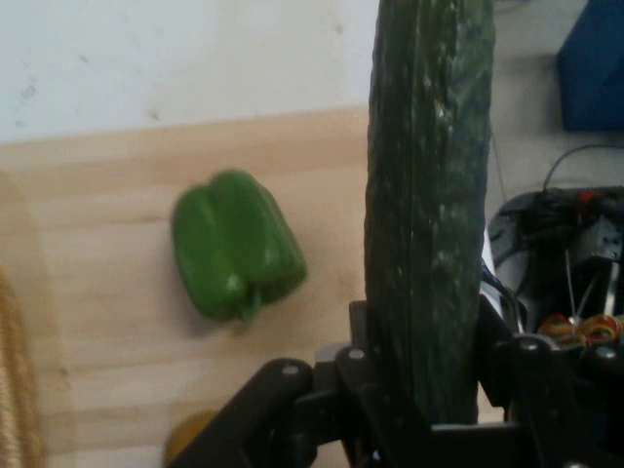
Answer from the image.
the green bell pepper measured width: 0.066 m.
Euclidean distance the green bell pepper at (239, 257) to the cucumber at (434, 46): 0.202 m.
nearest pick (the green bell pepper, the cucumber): The cucumber.
